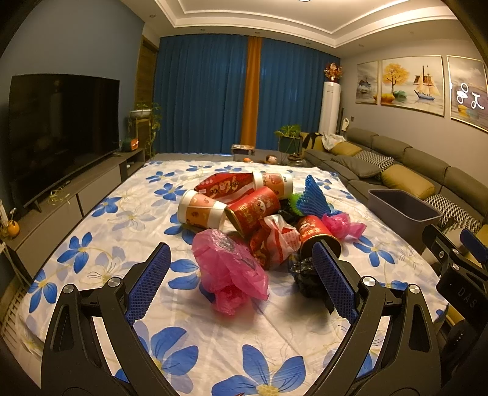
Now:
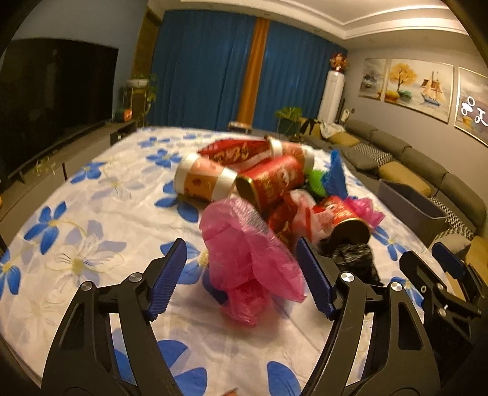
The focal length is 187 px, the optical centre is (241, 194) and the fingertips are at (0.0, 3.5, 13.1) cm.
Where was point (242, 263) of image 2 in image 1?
[222, 272]
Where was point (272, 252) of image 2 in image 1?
[237, 263]
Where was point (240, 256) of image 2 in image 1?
[220, 267]
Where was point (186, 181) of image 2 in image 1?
[187, 214]
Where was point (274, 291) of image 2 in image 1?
[246, 292]
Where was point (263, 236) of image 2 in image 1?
[230, 253]
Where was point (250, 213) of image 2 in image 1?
[221, 239]
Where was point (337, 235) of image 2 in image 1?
[307, 249]
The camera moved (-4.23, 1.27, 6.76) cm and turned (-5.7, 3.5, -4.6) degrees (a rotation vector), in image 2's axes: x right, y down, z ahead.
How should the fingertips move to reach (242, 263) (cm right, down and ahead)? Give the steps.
In image 1: (222, 272)
Lens distortion: too large to triangulate
Depth by eye ≈ 14.6 cm
Right of the camera ≈ 0.1 cm
Down from the camera ≈ 5.7 cm
From the fingertips = (right, down, depth) - fingertips = (0.1, 5.7, 14.6) - (0.0, 3.5, 13.1) = (0.1, 2.2, 1.5) cm
Between the fingers? no
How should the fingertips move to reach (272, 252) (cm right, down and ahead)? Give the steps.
In image 1: (237, 263)
Lens distortion: small
Without the rotation = (237, 263) rotated by (5.7, -3.5, 4.6) degrees = (221, 242)
Parallax in x = 221 - 272 = -51 px
Pixels from centre = 221 - 241 = -20 px
Depth = (focal length * move right - pixels from centre * move ahead) / parallax = (187 * (-4.23) - (-20) * 6.76) / (-51) = (-791.01 - (-135.2)) / (-51) = -655.81 / (-51) = 12.9 cm
Right of the camera ≈ 2.2 cm
Down from the camera ≈ 4.2 cm
From the fingertips = (right, down, depth) - fingertips = (2.2, 4.2, 12.9) - (0.0, 3.5, 13.1) = (2.2, 0.7, -0.2) cm
Between the fingers? maybe
